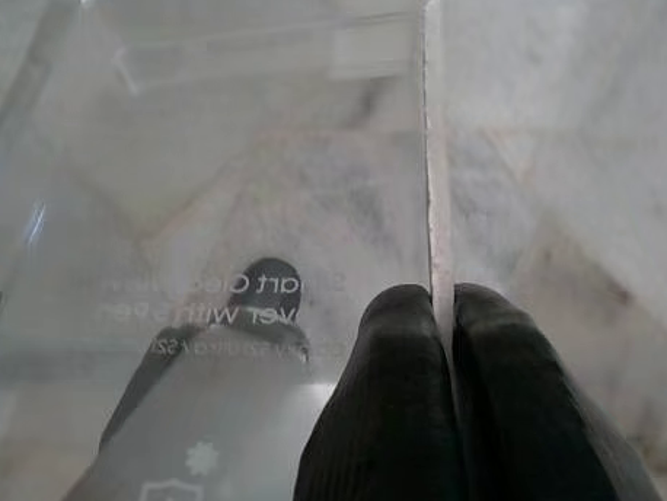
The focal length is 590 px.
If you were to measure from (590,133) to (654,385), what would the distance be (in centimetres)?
30.3

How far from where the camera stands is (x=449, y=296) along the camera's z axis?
0.094 meters

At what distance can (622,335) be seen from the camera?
2.244 ft

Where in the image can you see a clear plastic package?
[243,182]

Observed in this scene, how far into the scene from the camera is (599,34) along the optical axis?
66.7cm

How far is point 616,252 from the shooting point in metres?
0.682

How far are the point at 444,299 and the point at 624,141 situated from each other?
0.672 meters

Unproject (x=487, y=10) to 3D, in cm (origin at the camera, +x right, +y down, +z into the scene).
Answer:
(16.9, -26.4, 65.4)

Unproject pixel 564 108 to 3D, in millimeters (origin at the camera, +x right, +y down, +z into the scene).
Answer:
(261, -160, 667)

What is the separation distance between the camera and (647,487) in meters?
0.064

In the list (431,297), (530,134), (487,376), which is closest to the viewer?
(487,376)

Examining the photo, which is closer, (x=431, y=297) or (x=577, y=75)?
(x=431, y=297)

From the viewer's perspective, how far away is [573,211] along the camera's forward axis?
676 millimetres

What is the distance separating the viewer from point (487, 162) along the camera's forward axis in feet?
2.168

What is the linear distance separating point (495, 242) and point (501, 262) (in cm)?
2.4

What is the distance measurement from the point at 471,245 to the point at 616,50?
0.915 feet

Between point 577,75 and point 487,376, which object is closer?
point 487,376

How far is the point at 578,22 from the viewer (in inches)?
26.15
